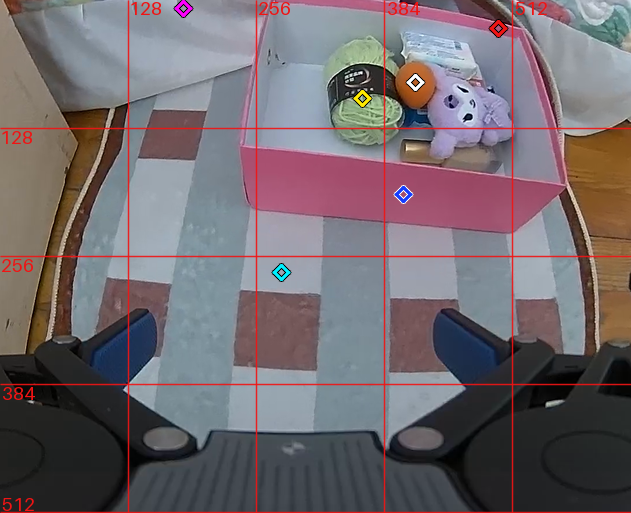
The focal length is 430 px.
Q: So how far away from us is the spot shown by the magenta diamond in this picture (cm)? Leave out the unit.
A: 39.0
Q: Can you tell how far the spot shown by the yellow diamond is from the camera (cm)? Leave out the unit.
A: 38.5
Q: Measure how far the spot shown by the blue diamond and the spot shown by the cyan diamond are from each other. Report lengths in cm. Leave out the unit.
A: 12.9
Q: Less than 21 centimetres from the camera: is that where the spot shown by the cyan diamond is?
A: No.
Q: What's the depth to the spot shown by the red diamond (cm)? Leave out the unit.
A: 39.6
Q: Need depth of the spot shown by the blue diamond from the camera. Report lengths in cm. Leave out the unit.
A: 36.5
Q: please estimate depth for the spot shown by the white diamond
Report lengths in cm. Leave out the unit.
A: 38.5
